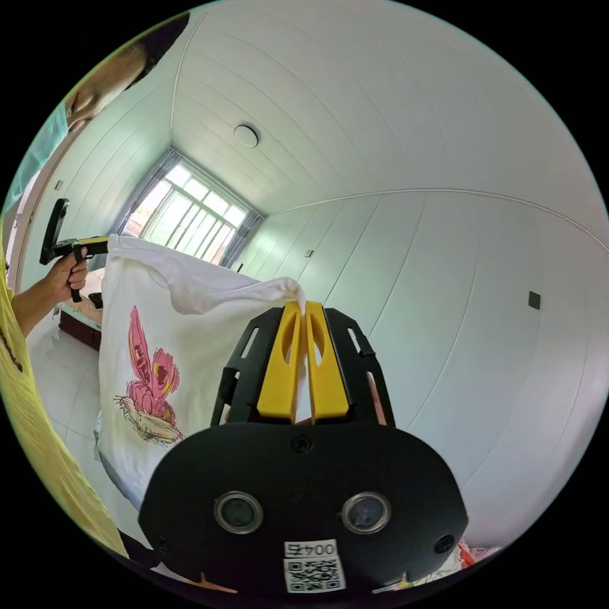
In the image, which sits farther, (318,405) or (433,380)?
(433,380)

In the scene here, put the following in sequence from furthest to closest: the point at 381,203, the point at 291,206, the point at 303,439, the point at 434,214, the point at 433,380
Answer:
the point at 291,206
the point at 381,203
the point at 434,214
the point at 433,380
the point at 303,439

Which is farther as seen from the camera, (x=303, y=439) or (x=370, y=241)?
(x=370, y=241)

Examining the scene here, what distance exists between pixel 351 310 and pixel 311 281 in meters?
0.67

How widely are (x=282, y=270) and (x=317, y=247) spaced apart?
2.002ft

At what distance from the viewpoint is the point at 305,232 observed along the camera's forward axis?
2388 mm

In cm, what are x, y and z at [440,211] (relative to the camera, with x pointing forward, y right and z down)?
(109.1, 112.0, -77.4)

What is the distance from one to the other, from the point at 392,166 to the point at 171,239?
4.00 metres

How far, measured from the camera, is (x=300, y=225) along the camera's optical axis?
8.459ft

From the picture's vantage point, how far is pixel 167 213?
9.015 feet

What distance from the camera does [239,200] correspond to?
351.5 centimetres

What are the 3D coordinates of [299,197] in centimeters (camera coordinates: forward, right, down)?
(268.3, -8.7, -179.5)

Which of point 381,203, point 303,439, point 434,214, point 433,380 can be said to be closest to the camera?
point 303,439

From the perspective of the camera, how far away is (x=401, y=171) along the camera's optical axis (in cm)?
124.3

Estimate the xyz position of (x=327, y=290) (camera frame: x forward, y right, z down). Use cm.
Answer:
(166.0, 22.2, -13.4)

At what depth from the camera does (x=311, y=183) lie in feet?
7.27

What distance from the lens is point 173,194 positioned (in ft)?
8.86

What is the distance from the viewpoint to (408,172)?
120.6cm

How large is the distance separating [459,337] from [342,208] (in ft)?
6.30

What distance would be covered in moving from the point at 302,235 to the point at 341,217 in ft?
2.16

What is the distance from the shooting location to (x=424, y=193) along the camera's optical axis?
4.102 ft

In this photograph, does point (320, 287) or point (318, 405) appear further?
point (320, 287)

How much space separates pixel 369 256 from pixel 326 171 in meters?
1.33
